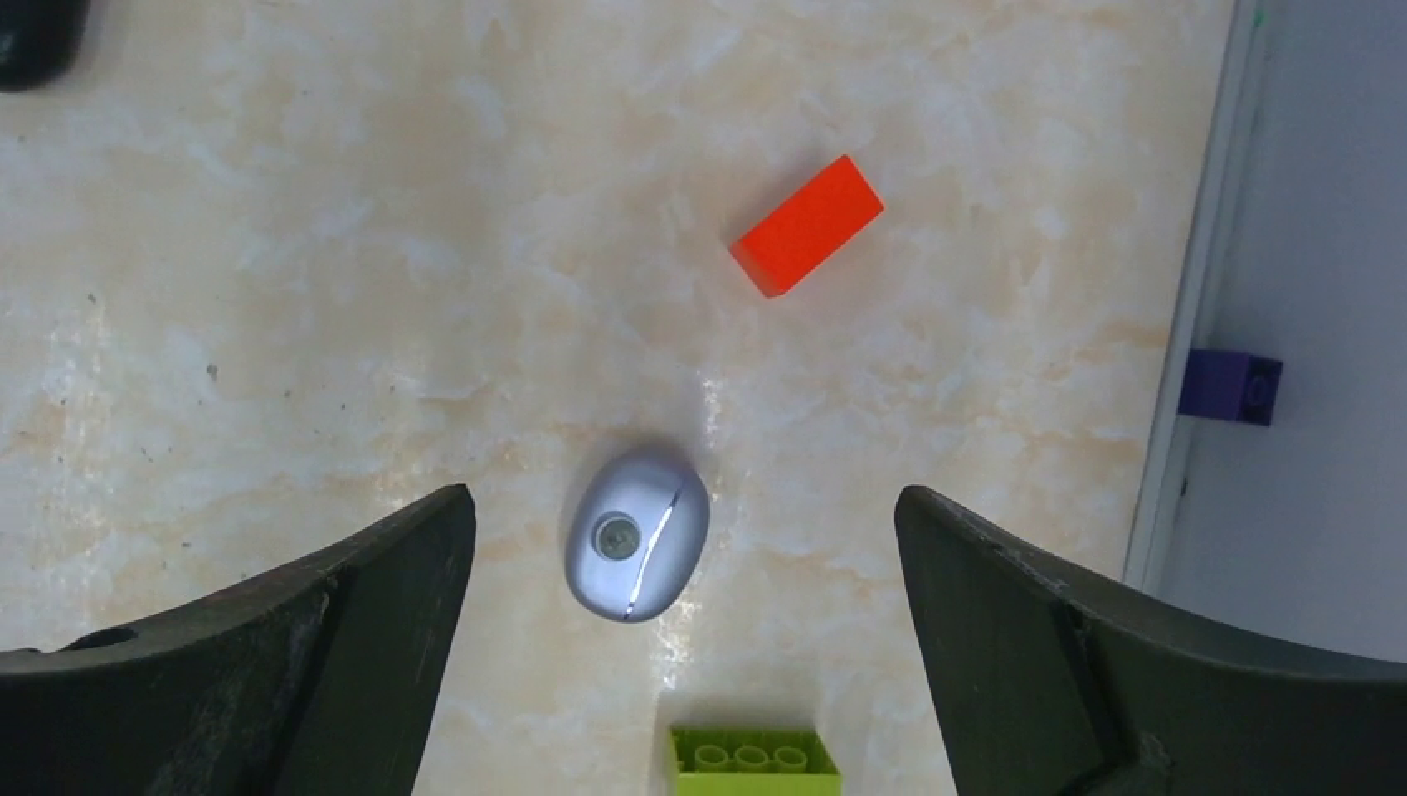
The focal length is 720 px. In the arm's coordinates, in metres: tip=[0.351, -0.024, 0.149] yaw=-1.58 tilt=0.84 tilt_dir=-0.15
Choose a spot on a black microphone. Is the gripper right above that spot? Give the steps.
Black microphone: pixel (37, 53)
Where the gripper would land: (634, 441)
Error right in the image ≈ -0.186 m
Error up in the image ≈ 0.123 m
Image right, in the arm's axes = (cos(yaw), sin(yaw)) = (cos(-1.58), sin(-1.58)) = (-0.009, -1.000)
Image up, in the arm's axes = (-sin(yaw), cos(yaw)) = (1.000, -0.009)
Move = error right × image right + error up × image up = -0.186 × (-0.009, -1.000) + 0.123 × (1.000, -0.009) = (0.125, 0.185) m
Goal = tip + move = (0.351, -0.024) + (0.125, 0.185) = (0.476, 0.161) m
Length of the move = √(0.125² + 0.185²) = 0.223 m
Lined up (within 0.02 m)? 0.223 ≥ 0.02, so no
